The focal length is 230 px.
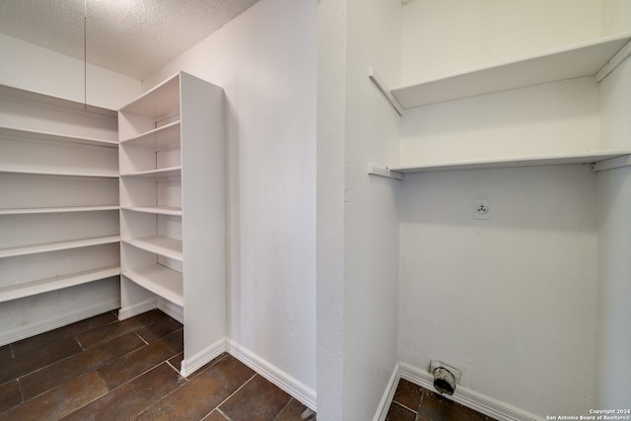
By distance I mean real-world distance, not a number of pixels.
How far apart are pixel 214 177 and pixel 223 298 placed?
3.24 ft

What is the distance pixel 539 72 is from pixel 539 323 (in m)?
1.26

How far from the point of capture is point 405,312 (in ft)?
5.13

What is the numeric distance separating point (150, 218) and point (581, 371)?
353 cm

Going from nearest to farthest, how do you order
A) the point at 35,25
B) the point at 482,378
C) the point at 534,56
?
the point at 534,56 → the point at 482,378 → the point at 35,25

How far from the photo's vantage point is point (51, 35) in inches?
74.8

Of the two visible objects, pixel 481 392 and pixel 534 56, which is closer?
pixel 534 56

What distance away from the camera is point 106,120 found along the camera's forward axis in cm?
244

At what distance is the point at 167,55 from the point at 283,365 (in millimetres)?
2886

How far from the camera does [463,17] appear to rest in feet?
4.22

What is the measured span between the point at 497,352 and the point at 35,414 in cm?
272

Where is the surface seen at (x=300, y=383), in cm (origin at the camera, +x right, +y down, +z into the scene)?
(-10, 112, 146)

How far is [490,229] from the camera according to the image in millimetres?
1286

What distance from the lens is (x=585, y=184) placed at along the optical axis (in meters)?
1.08

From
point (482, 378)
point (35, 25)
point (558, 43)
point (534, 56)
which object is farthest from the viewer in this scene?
point (35, 25)

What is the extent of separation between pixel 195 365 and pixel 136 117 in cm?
240

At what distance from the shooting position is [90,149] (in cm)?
238

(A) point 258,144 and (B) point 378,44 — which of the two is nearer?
(B) point 378,44

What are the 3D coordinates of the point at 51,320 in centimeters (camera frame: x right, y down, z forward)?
(-252, 105, 216)

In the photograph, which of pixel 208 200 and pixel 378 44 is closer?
pixel 378 44

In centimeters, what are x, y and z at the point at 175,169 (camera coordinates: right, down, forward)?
(-107, -31, 171)

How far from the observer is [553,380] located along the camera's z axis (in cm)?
117

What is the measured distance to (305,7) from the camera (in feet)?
4.43
